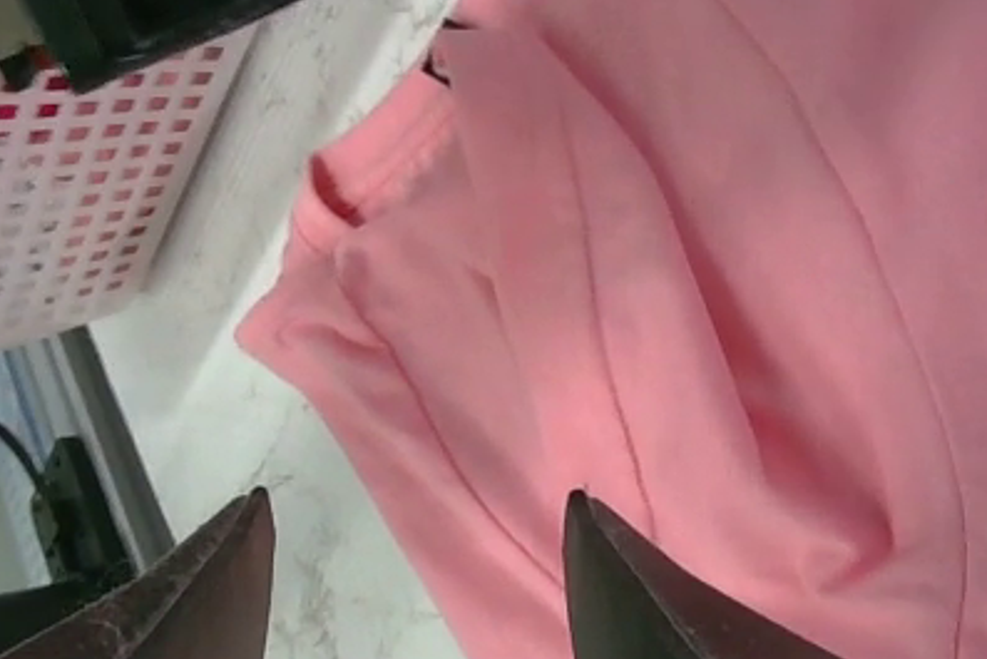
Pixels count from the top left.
Looking down the gripper's axis, the fingertips are behind the pink t-shirt at (799, 227) by 7.1 centimetres.
The off-center distance of the pink t-shirt at (799, 227) from the gripper centerline is 7.8 centimetres to the right.
